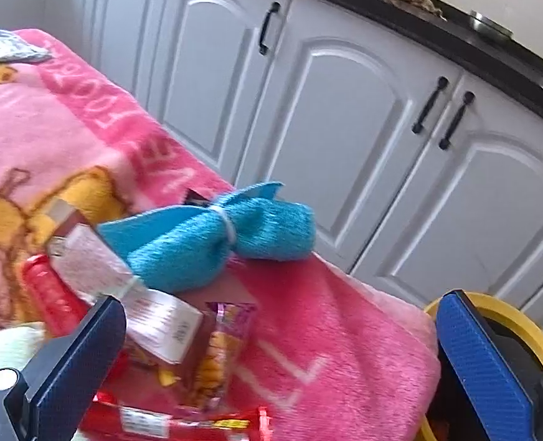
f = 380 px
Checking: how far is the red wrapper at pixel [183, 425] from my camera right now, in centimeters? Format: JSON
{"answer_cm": 16.2}

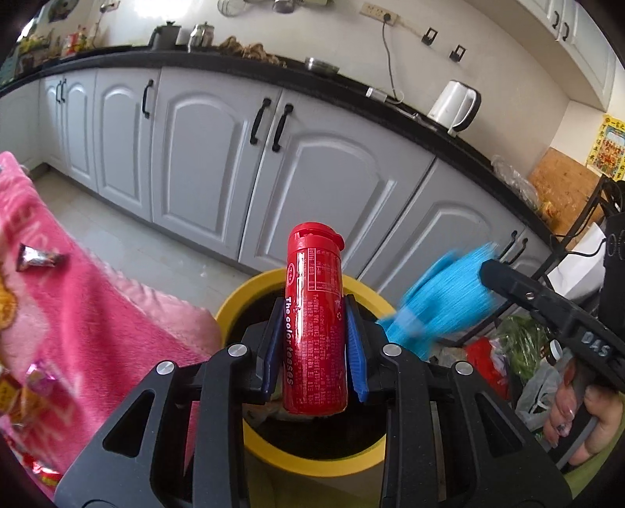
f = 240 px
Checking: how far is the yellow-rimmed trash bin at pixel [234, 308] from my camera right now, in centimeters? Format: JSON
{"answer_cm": 25.5}

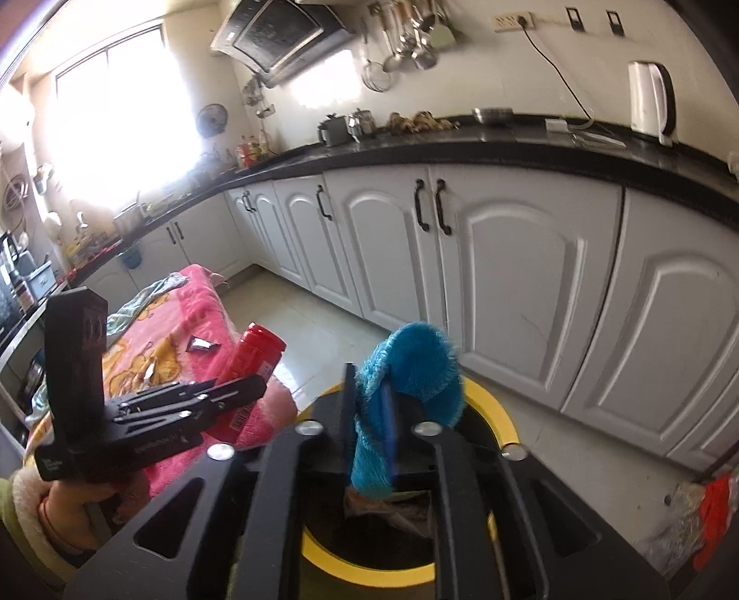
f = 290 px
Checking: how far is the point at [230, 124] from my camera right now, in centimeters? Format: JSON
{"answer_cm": 187.1}

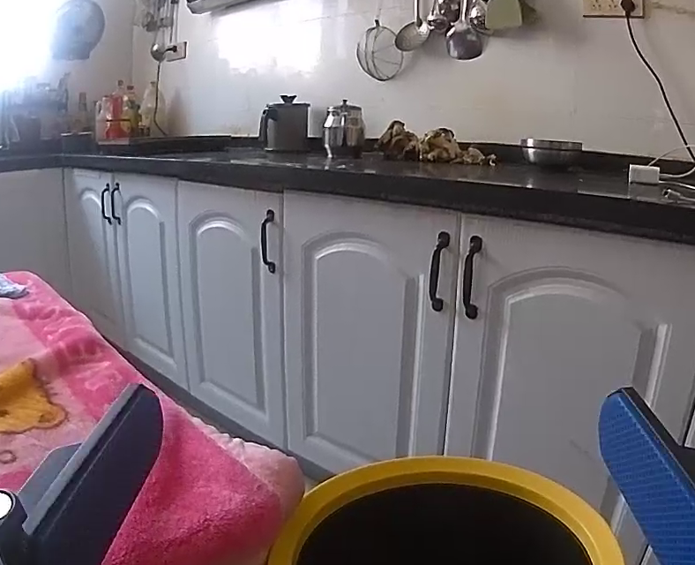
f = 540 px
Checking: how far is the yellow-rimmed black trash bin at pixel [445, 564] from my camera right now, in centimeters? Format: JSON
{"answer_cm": 48.6}

